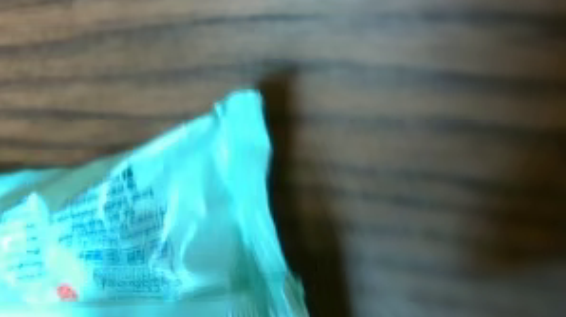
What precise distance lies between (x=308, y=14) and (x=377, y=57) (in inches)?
0.54

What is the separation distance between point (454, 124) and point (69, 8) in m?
0.075

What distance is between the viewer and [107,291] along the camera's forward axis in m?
0.113

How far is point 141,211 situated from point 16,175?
41 millimetres

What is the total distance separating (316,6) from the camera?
109 mm

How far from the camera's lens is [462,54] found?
0.106 metres

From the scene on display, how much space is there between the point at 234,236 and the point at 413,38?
4.5 cm

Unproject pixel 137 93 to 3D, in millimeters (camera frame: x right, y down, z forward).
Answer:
(-29, -13, 121)

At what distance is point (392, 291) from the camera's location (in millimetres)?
122

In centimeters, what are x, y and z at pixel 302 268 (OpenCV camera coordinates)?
(0.4, 2.2, 12.5)

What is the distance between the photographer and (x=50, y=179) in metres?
0.123

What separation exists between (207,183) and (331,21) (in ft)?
0.113

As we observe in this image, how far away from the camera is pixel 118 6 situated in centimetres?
11.7

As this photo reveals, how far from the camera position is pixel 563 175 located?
0.356ft

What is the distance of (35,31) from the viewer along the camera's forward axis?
12.2 cm

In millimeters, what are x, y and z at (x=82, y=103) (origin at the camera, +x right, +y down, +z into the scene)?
(-42, -12, 125)

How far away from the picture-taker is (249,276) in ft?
0.363
